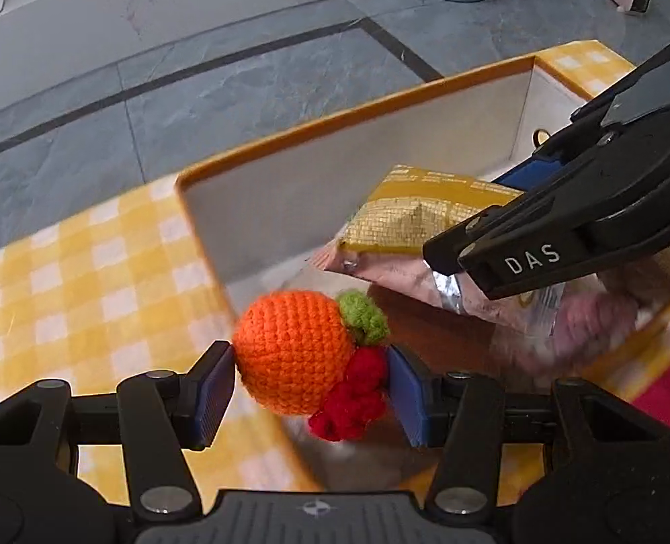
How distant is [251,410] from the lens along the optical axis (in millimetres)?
307

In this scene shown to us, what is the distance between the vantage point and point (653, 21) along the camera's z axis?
57.66 inches

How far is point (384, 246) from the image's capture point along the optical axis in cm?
22.0

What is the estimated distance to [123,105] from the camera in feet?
4.004

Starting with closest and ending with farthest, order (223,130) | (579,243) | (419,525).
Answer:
1. (419,525)
2. (579,243)
3. (223,130)

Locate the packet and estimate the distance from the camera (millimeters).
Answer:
[421, 216], 209 millimeters

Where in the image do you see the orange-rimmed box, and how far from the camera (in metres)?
(347, 122), 0.307 metres

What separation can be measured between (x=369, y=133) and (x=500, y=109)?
13.0 centimetres

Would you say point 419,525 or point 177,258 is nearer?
point 419,525

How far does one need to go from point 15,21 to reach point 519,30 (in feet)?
5.071

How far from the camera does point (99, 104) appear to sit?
1.231m

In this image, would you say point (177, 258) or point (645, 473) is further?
point (177, 258)

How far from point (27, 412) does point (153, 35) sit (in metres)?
1.569

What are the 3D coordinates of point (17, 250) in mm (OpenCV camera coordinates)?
(-290, -15, 393)

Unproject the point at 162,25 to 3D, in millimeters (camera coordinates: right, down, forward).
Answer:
(-530, -755, 1350)

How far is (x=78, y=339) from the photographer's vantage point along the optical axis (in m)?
0.338

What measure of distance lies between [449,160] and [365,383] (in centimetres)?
29.0

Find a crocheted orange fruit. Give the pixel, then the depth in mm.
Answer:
[294, 350], 133 mm

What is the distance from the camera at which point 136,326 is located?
344 mm

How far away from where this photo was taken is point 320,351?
134 millimetres
